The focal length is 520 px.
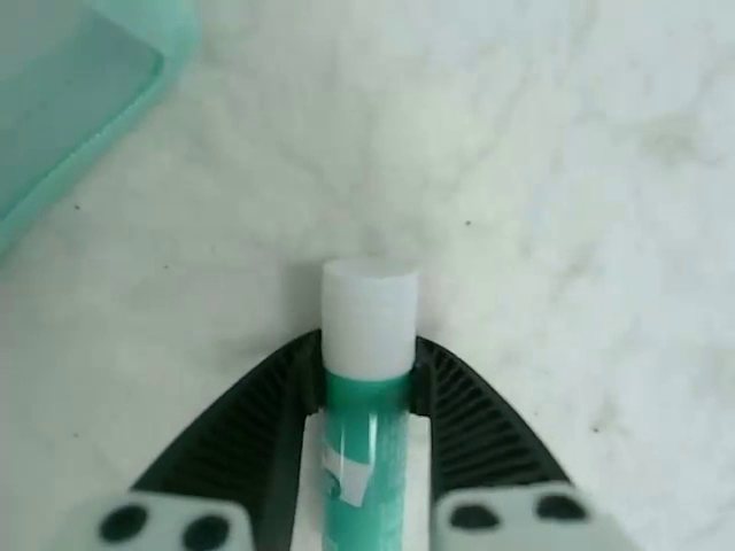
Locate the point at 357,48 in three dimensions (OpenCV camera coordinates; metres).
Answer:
(-0.005, -0.049, 0.113)

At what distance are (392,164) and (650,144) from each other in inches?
2.31

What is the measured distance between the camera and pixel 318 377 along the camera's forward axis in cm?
12.3

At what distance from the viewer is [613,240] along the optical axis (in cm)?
12.3

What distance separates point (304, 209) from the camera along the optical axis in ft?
0.398

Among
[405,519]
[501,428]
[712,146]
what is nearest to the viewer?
[501,428]

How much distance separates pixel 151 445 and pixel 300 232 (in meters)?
0.072

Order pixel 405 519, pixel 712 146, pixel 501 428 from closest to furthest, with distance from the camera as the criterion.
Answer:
pixel 501 428
pixel 712 146
pixel 405 519

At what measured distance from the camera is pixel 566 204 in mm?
121

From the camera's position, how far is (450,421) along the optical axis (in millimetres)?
100

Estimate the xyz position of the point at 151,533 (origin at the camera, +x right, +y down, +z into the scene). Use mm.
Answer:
(-31, 35, 70)

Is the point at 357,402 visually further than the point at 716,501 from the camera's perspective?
No

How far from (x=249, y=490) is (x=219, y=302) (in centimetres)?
5.4

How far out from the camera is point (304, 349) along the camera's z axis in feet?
0.394

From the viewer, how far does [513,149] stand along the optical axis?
0.118m

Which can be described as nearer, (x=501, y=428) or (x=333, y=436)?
(x=501, y=428)

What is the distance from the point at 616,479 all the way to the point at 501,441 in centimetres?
6.7

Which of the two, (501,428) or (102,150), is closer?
(501,428)

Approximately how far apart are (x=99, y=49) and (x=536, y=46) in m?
0.096

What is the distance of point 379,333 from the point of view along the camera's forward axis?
0.113 m

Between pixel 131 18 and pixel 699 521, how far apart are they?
192mm

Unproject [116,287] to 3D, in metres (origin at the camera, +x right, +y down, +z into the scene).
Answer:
(-0.064, 0.003, 0.126)

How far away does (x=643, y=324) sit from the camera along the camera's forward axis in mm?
129
